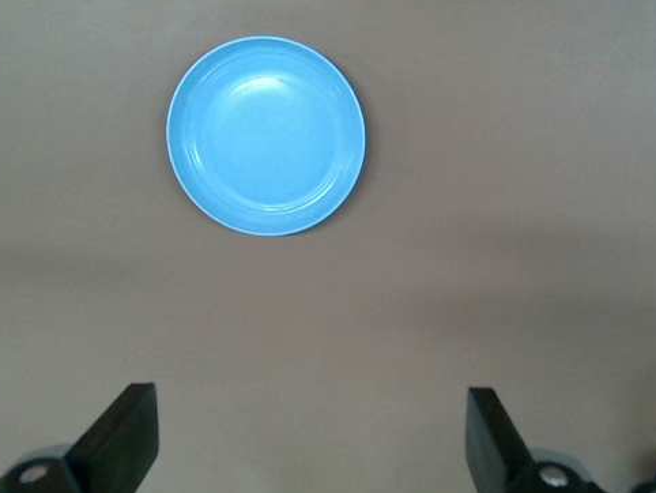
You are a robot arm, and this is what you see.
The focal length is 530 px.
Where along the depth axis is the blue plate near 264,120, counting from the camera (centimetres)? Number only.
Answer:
54.0
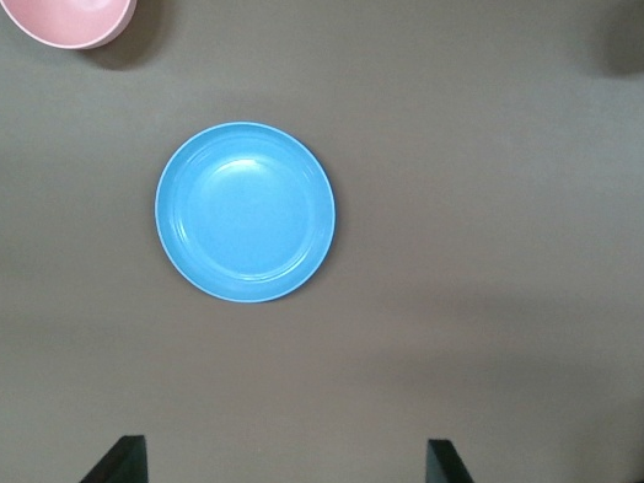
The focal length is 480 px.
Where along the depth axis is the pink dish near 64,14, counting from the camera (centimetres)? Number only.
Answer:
48.9
